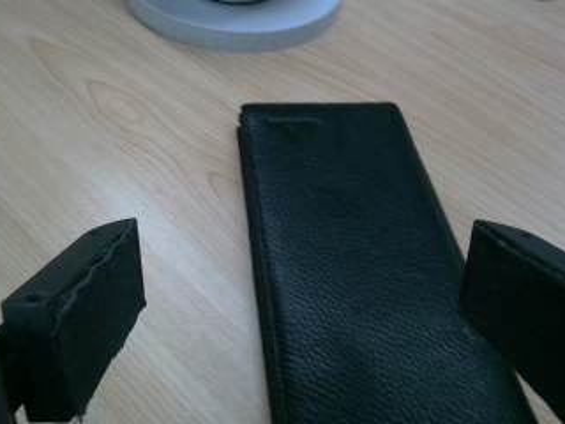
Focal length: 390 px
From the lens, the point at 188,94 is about 8.9 inches away.
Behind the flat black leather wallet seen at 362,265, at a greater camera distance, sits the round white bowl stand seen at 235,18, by 3.5 inches.
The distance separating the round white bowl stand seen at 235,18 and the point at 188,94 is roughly 2.7 inches.
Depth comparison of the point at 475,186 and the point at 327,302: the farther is the point at 475,186.
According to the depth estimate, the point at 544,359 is 2.9 inches from the camera.
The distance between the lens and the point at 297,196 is 7.1 inches.
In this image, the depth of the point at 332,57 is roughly 10.5 inches.
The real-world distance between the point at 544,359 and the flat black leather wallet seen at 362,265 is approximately 3.6 inches.
